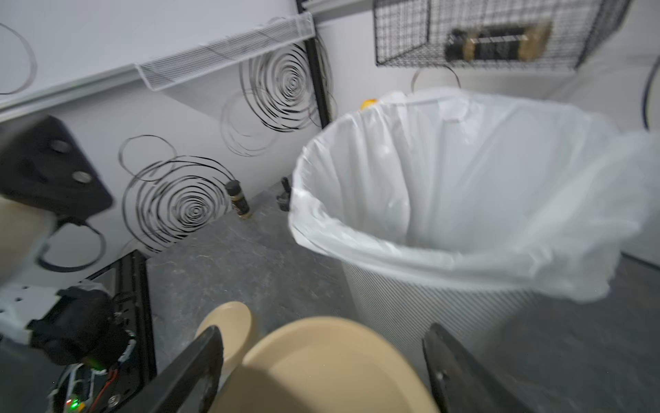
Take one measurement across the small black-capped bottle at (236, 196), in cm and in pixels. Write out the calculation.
True size: about 11.2 cm
Endpoints: (230, 180), (245, 218)
Apparent size = sqrt((245 - 230)^2 + (218 - 180)^2) = 41 px
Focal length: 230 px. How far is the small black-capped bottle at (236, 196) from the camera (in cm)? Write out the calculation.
Distance = focal length * true size / apparent size = 230 * 11.2 / 41 = 62.8 cm
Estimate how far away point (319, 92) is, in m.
0.826
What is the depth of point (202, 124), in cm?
66.4
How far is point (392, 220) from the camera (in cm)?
35.2
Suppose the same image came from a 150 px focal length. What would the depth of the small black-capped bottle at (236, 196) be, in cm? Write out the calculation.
Distance = focal length * true size / apparent size = 150 * 11.2 / 41 = 41.0 cm
